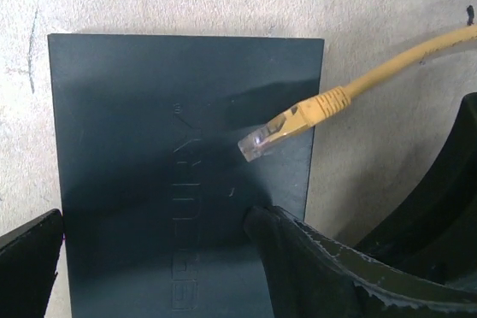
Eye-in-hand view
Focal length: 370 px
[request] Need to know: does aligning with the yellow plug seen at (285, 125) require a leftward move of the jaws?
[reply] no
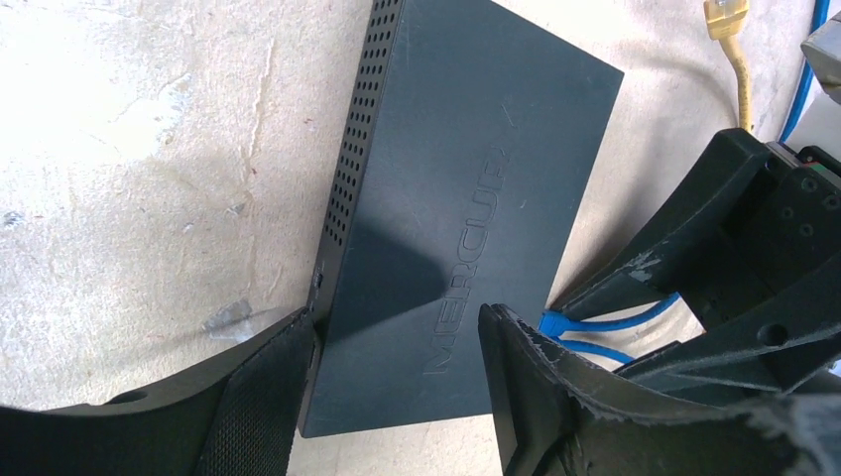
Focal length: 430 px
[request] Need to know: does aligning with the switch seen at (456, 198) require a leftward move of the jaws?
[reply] no
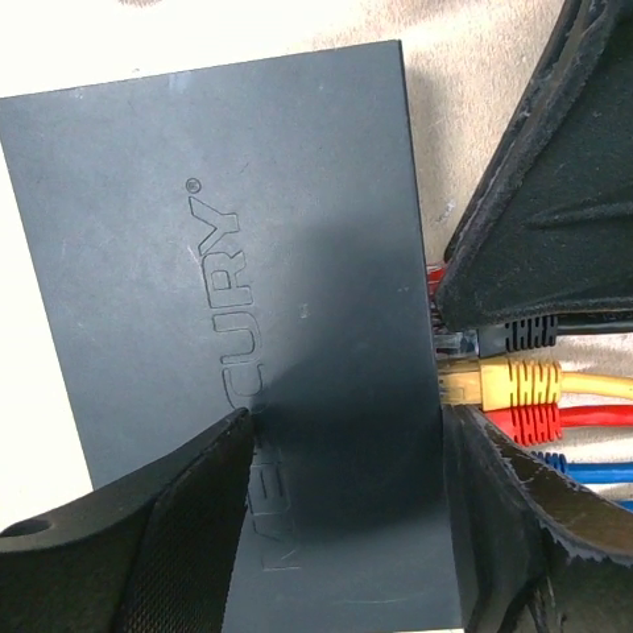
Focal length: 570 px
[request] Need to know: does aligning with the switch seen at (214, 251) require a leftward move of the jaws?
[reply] yes
